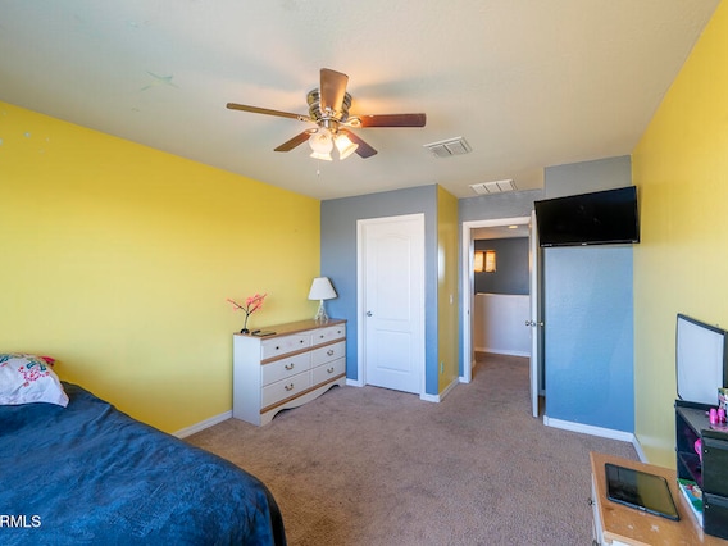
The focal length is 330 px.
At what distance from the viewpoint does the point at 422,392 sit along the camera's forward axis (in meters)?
3.82

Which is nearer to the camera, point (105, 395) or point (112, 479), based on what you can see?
point (112, 479)

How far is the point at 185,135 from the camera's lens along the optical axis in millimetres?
2410

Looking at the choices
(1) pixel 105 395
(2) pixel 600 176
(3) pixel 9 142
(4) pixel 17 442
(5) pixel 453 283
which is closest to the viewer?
(4) pixel 17 442

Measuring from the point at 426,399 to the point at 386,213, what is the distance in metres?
2.24

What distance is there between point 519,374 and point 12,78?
566cm

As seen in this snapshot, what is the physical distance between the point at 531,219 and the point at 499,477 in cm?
246

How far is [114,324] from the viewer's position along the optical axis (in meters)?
2.44

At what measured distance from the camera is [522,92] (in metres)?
1.90

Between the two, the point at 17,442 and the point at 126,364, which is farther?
the point at 126,364

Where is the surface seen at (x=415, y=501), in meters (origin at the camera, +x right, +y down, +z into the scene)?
(0.33, 1.44, 2.08)

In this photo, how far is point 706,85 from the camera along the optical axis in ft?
4.75

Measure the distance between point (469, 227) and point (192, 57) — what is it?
370cm

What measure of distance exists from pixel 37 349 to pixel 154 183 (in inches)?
56.3

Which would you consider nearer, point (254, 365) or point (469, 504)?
point (469, 504)

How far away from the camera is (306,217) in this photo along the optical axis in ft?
14.2

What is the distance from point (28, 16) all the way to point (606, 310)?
4076 mm

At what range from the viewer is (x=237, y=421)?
126 inches

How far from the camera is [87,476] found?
1.21 m

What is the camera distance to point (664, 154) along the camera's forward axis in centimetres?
201

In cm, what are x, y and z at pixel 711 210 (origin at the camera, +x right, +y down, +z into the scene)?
(147, -26, 142)

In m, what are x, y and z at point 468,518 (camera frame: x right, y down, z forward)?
(0.61, 1.44, 1.93)

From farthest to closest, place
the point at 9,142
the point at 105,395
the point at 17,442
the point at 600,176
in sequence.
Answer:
the point at 600,176, the point at 105,395, the point at 9,142, the point at 17,442
